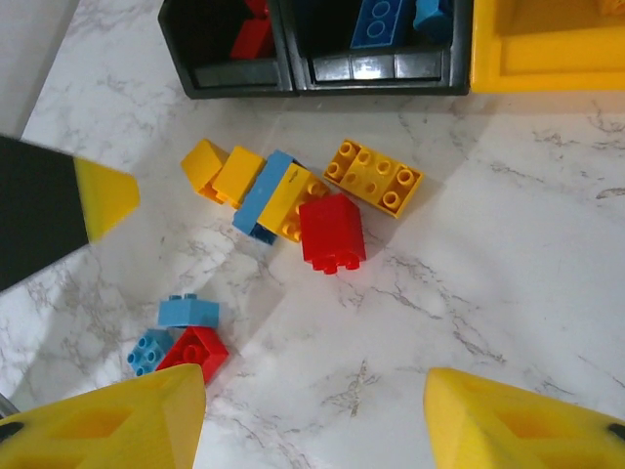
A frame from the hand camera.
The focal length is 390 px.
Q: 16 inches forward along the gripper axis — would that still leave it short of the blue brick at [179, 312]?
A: no
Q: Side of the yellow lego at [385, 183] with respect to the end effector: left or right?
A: right
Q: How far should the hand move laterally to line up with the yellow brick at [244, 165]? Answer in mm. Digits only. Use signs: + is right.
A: -53
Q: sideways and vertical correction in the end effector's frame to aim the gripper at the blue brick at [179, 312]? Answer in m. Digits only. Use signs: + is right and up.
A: (-0.099, -0.094)
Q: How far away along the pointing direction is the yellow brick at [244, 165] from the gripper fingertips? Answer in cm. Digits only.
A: 21.3
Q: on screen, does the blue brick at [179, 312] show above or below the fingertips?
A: above
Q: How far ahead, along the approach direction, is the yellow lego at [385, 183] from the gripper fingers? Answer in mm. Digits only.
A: 166
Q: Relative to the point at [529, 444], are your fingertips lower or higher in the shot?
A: higher
